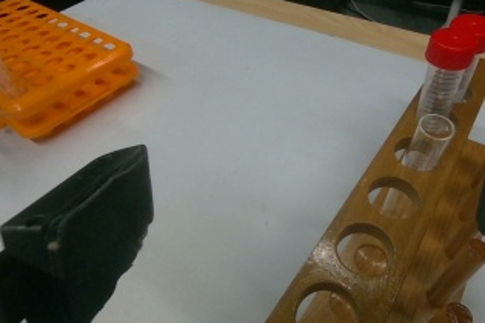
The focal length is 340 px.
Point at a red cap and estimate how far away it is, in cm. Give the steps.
Pixel: (451, 51)
Edges: (430, 42), (473, 55)
Size in the image = √((473 − 430)² + (55 − 42)²) = 45 px
True size ≈ 1.9 cm
Depth = focal length × true size ÷ size in the image = 340 × 1.9 ÷ 45 = 14.4 cm
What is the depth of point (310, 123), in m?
0.31
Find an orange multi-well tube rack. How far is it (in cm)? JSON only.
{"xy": [68, 62], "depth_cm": 31.7}
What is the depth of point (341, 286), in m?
0.12
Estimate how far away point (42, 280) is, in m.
0.06
